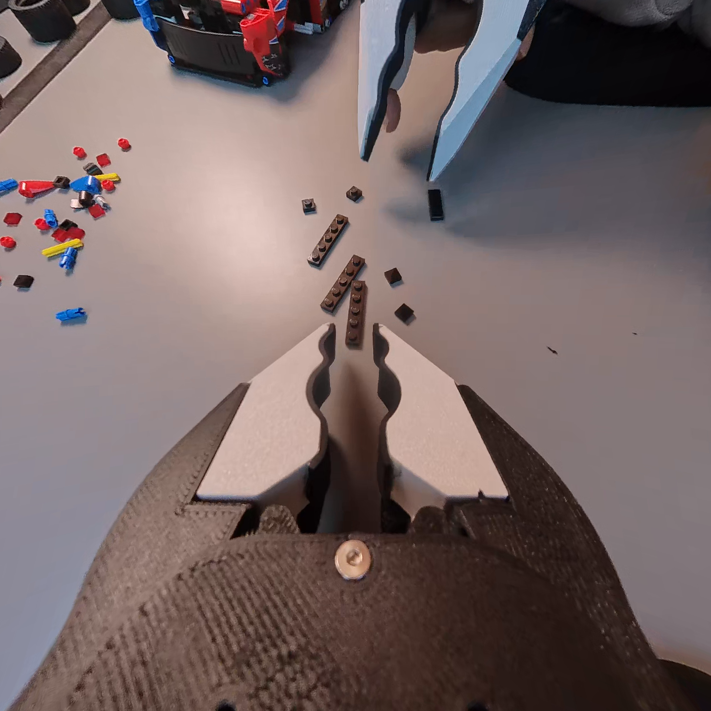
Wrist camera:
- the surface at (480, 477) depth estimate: 7 centimeters
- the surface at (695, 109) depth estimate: 22 centimeters
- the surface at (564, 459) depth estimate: 14 centimeters
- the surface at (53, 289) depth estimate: 19 centimeters
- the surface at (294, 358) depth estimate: 11 centimeters
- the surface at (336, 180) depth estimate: 21 centimeters
